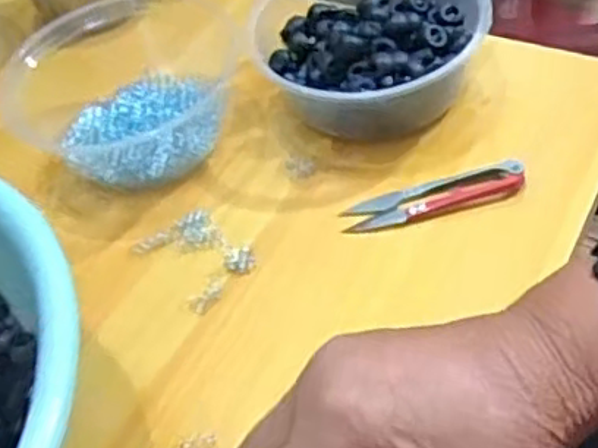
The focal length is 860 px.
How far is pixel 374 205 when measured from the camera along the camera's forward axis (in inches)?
18.72

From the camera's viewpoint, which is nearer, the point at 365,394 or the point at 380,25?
the point at 365,394

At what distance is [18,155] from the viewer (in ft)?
2.164

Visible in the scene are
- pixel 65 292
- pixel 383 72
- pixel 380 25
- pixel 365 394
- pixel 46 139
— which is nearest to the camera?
pixel 365 394

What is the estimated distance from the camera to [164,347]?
0.447m

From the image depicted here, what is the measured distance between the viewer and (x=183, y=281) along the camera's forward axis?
0.466 m

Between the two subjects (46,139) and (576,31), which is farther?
(576,31)

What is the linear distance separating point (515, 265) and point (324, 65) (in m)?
0.160

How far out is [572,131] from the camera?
488 mm

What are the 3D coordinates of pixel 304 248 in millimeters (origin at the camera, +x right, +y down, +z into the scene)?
(4, 13, 468)

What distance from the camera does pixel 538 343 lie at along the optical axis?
0.279 meters

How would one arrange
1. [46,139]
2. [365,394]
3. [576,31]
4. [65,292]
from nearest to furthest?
[365,394] < [65,292] < [46,139] < [576,31]

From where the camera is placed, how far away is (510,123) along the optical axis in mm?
500

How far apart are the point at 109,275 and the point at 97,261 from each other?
0.016m

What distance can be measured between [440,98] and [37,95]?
1.002ft

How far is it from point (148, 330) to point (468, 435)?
23.3 centimetres

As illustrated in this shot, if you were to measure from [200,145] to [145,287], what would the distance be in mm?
90

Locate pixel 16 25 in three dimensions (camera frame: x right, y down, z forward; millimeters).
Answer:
(-196, -140, 634)

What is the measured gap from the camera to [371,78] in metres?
0.470

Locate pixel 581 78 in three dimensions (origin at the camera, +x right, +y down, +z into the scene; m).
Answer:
(0.177, -0.092, 0.517)

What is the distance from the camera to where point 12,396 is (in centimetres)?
40.5

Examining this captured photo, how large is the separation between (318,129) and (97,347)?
0.184 meters

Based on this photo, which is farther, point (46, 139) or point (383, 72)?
point (46, 139)
